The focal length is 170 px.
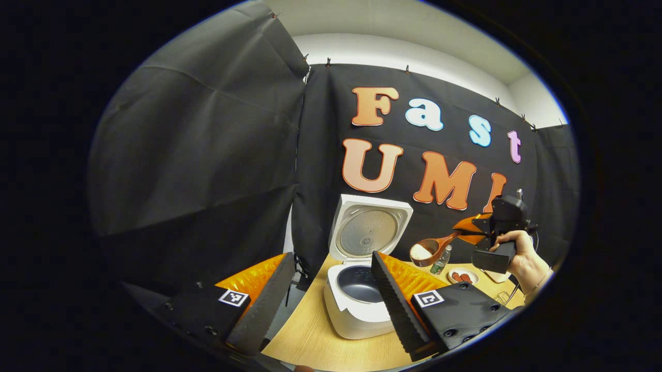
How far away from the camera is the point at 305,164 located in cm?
98.3

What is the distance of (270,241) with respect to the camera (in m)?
0.831

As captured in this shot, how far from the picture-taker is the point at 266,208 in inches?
29.59

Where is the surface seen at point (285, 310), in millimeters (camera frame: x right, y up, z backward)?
(-390, -1176, -997)

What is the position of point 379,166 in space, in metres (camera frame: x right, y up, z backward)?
(0.264, 0.135, -0.871)

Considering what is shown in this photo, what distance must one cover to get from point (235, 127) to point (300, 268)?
121.6cm

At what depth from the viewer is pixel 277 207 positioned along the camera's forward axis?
0.866 meters

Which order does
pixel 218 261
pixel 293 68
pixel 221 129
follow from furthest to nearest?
pixel 293 68, pixel 218 261, pixel 221 129

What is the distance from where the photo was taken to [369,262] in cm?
50.8

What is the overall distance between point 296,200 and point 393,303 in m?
0.992

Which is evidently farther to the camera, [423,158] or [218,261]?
[423,158]

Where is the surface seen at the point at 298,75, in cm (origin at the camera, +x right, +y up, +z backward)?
(-20.7, 80.7, -79.2)

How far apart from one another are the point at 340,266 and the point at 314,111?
0.962 m

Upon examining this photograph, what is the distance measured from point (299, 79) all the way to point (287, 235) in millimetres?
1197

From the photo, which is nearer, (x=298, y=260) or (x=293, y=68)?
(x=293, y=68)

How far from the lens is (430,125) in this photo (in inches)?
30.43

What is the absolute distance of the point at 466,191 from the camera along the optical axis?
2.406ft

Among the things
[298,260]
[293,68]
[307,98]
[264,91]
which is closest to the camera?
[264,91]

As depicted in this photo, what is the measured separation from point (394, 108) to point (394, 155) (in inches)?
13.21

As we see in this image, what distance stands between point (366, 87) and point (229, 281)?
1135mm

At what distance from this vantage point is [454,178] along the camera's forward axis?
0.750 metres

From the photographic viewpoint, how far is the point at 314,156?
97.4 cm

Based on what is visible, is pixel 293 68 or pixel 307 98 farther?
pixel 307 98
